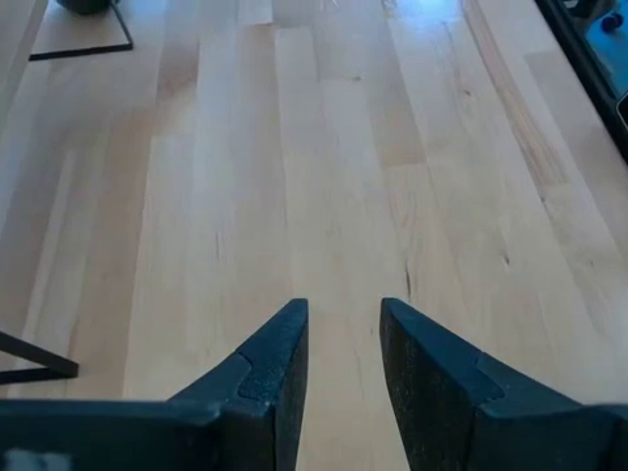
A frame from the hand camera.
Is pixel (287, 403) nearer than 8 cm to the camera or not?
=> Yep
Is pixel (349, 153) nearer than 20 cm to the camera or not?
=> Nope
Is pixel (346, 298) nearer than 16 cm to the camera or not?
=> Nope
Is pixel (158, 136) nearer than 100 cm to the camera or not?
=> Yep
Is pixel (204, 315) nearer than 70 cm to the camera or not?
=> Yep
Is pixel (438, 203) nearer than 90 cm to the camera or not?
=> Yep
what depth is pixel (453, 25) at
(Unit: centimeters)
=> 52.0 cm
